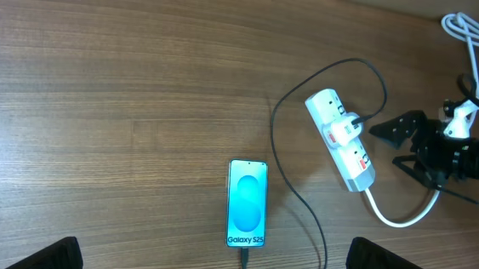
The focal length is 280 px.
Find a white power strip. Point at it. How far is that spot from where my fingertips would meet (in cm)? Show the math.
Where the fingertips would meet: at (214, 251), depth ≈ 9.5 cm
White power strip: at (323, 103), depth ≈ 51.9 cm
Forward = object depth - fingertip depth = 51.9 - 9.5 = 42.4 cm
Right of the fingertips ≈ 20.1 cm
Down from the fingertips ≈ -12.9 cm
Total distance = √(forward² + right² + down²) = √(42.4² + 20.1² + (-12.9)²) = 48.7 cm
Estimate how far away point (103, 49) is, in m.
0.435
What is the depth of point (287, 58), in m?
0.536
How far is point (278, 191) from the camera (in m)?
0.498
